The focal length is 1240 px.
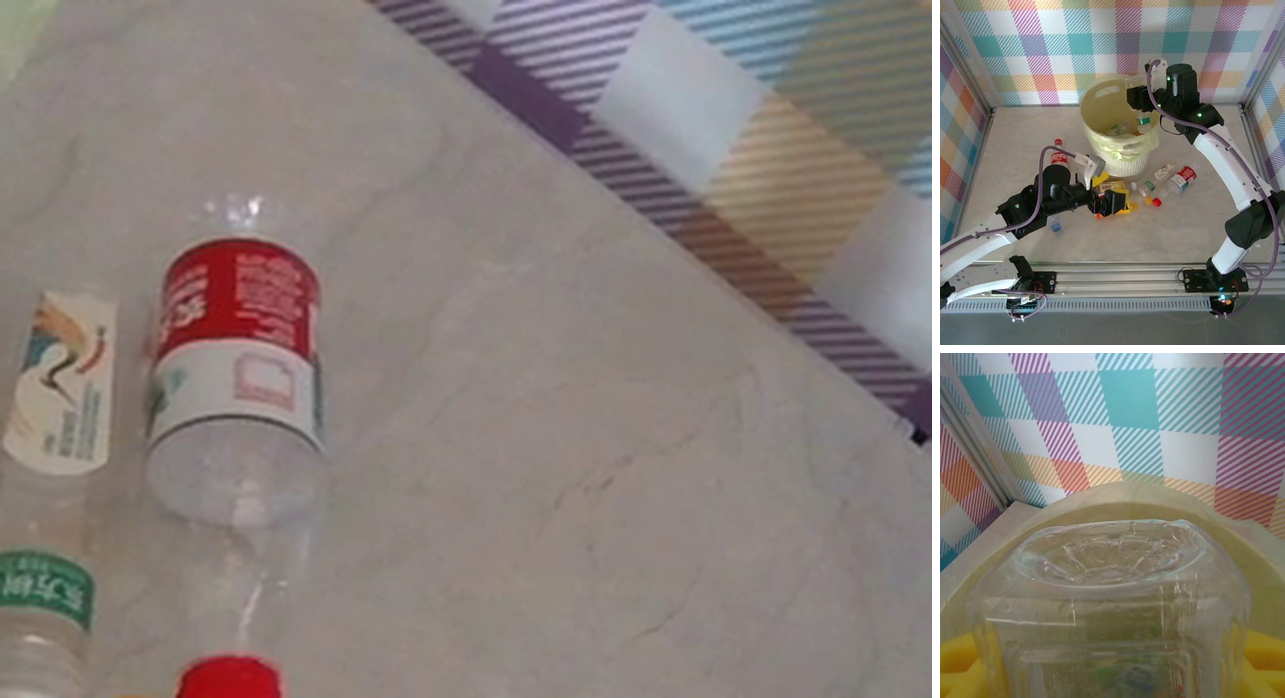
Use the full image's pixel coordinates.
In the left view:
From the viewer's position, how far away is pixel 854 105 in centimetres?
69.0

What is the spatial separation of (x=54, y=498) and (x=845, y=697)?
0.34 m

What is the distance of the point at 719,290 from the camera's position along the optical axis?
0.69 m

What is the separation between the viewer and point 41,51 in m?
0.61

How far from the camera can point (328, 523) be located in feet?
1.58

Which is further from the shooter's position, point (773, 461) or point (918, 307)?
point (918, 307)

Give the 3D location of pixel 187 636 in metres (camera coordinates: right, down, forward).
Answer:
(-0.096, 0.099, 0.427)

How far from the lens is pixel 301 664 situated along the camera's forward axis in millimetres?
435

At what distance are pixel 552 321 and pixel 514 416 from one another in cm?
7.4

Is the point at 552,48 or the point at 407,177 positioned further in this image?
the point at 552,48

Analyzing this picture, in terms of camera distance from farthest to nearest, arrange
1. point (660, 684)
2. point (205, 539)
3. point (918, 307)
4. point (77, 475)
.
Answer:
point (918, 307)
point (660, 684)
point (205, 539)
point (77, 475)

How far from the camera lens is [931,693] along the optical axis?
540 mm

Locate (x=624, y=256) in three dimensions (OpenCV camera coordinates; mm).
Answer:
(87, -51, 678)

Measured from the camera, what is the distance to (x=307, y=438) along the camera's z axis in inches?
16.94

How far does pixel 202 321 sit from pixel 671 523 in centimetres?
23.1

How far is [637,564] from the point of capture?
527mm

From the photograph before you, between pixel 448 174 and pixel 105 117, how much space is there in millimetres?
179
